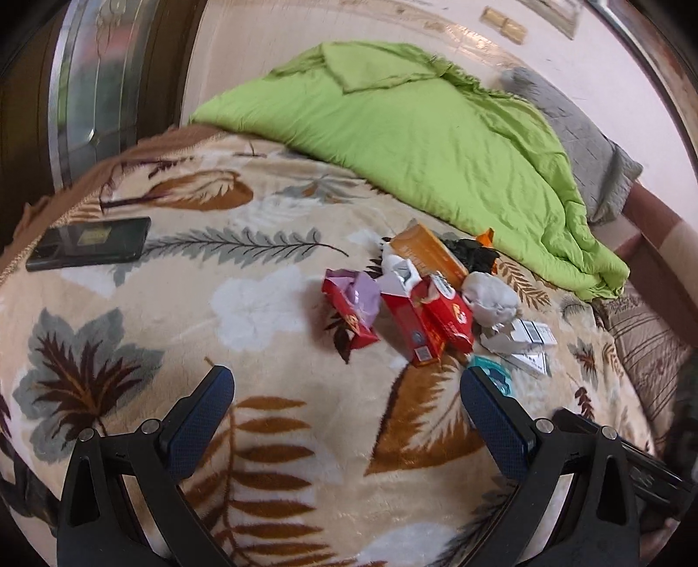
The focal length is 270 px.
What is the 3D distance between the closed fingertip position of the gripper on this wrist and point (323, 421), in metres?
0.06

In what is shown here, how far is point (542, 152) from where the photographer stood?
558mm

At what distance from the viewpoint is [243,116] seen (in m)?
0.44

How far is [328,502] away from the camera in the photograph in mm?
125

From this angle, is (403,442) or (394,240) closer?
(403,442)

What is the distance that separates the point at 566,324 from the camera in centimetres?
42.0

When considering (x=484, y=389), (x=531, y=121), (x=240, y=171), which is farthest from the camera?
(x=531, y=121)

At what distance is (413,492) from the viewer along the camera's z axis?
0.14 metres

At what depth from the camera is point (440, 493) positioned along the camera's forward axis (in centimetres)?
14.5

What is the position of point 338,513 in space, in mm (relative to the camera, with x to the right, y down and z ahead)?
(-6, 136, 122)

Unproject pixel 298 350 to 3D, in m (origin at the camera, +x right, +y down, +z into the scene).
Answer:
(-0.037, 0.045, 0.195)

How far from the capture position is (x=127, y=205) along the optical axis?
237mm

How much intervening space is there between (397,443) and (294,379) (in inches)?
3.42

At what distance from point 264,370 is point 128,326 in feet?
0.37

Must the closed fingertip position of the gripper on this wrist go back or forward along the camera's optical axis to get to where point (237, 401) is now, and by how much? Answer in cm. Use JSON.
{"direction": "forward", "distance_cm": 2.0}

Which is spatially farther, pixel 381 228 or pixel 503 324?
pixel 381 228

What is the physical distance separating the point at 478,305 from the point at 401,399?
0.13 metres

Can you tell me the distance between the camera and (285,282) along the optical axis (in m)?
0.24

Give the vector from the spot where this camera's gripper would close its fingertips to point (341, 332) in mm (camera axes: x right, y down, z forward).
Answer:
(-5, 0, 94)

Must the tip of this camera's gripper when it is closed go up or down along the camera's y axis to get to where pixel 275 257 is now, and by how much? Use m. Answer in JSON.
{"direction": "up", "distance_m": 0.068}

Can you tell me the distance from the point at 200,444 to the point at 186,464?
0.038ft

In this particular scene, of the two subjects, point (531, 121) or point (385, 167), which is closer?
point (385, 167)

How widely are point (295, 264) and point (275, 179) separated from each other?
198mm

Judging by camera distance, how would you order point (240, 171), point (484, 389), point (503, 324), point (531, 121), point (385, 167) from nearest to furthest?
1. point (484, 389)
2. point (503, 324)
3. point (240, 171)
4. point (385, 167)
5. point (531, 121)

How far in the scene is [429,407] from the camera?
0.20 meters

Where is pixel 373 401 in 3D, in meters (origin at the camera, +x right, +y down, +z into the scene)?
(0.019, 0.082, 0.186)

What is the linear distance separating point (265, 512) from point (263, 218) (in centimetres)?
30.0
